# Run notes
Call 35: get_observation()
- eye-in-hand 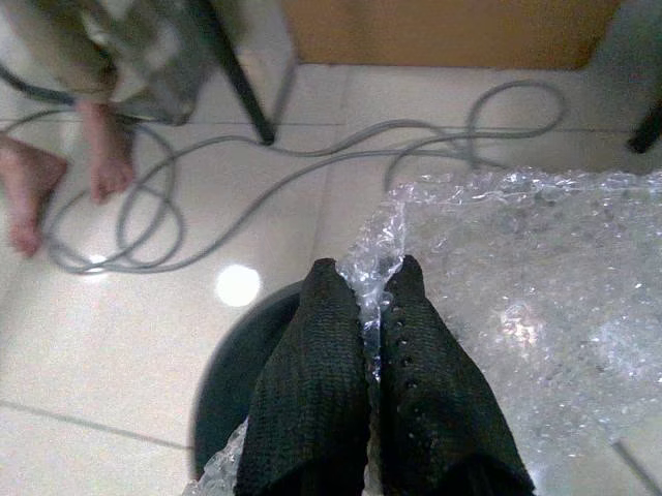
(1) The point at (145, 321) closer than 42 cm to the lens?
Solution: nope
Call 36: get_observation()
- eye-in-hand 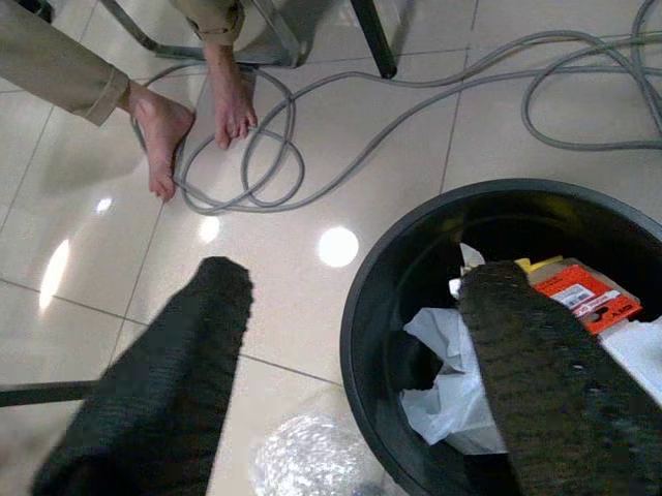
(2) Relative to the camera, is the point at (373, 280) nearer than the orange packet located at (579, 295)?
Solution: nope
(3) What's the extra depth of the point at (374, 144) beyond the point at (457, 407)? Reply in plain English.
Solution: Roughly 28.4 cm.
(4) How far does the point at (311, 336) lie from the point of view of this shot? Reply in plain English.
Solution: 61.7 cm.
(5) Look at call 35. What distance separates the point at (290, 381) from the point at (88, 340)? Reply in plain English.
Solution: It comes to 74.5 cm.
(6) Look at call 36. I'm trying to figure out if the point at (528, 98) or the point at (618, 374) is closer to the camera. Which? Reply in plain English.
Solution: The point at (618, 374) is closer to the camera.
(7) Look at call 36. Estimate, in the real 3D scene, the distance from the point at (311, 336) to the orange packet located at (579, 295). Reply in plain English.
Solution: It's about 39.0 cm.
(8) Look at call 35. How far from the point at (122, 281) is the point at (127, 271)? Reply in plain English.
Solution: Around 1.9 cm, point to point.
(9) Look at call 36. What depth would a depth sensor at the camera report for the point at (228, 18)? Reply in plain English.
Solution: I'd estimate 62.6 cm.
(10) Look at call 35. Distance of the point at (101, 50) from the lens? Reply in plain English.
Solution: Approximately 60.0 cm.
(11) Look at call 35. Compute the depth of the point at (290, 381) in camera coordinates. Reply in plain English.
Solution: It's 5.9 cm away.
